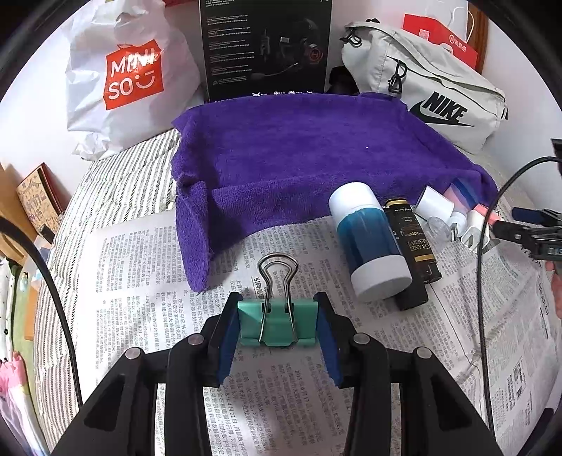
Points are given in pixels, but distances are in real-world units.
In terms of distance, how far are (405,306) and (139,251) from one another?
0.637 ft

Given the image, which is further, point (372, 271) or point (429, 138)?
point (429, 138)

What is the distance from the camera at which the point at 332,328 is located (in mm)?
84

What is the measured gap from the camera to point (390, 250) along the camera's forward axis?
4.28 inches

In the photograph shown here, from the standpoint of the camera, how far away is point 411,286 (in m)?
0.119

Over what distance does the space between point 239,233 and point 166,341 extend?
88 mm

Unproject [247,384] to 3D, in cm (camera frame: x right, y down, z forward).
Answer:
(-1.6, 7.5, 9.7)

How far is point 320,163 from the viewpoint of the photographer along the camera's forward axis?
0.658 ft

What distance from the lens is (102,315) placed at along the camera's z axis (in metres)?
0.112

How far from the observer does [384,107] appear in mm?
276

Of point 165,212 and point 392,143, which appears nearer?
point 165,212

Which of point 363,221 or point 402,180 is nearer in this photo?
point 363,221

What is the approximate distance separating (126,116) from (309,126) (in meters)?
0.257

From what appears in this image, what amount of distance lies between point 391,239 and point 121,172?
0.304 m

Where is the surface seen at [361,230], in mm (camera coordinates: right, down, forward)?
(49, -8, 120)

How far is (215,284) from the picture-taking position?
13.3 cm

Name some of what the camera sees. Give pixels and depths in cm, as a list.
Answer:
- black tube (415, 253): 13.4 cm
- purple towel (299, 158): 20.6 cm
- green binder clip (278, 324): 10.5 cm
- newspaper (141, 267): 13.6 cm
- blue-and-white bottle (369, 246): 11.4 cm

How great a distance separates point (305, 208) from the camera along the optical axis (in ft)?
0.495
